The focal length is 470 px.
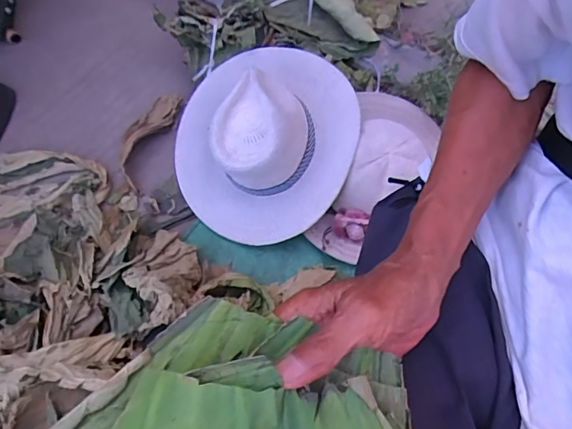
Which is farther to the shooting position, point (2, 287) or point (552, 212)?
point (2, 287)

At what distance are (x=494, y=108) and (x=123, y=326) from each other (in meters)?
0.541

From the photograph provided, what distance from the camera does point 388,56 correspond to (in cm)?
89.7

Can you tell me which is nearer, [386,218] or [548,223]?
[548,223]

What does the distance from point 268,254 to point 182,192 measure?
18.8cm

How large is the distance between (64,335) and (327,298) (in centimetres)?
53.3

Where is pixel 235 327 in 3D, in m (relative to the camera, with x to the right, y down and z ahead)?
(-0.027, 0.061, 0.256)

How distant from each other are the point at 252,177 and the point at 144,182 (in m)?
0.230

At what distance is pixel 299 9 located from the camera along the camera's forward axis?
841 mm

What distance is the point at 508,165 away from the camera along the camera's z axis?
0.336m

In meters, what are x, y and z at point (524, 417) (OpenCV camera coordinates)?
(0.163, 0.138, 0.322)

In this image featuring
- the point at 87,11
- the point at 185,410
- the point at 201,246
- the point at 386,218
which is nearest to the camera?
the point at 185,410

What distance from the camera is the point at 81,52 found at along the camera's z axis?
970 mm

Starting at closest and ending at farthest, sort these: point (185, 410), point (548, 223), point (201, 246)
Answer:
1. point (185, 410)
2. point (548, 223)
3. point (201, 246)

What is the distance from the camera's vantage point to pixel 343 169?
0.721 metres

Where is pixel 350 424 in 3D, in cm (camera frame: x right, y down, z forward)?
(3.2, 10.3, 23.6)

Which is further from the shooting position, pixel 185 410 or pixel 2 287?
pixel 2 287

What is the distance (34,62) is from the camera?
0.962 metres

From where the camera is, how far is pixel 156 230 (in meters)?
0.790

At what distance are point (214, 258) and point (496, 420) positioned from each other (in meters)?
0.521

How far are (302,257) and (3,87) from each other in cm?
67.9

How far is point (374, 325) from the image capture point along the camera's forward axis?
24.2cm

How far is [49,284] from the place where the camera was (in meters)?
0.702
